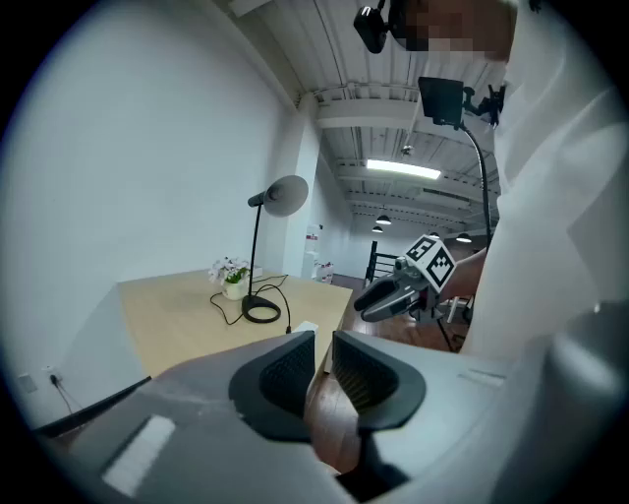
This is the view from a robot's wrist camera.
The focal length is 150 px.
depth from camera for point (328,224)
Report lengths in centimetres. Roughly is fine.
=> 343
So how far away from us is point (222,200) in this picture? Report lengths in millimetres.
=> 966
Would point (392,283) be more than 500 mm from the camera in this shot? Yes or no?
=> no
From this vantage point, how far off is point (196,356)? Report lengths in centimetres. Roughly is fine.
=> 25
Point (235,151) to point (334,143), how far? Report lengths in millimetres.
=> 2147
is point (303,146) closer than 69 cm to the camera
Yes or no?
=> no
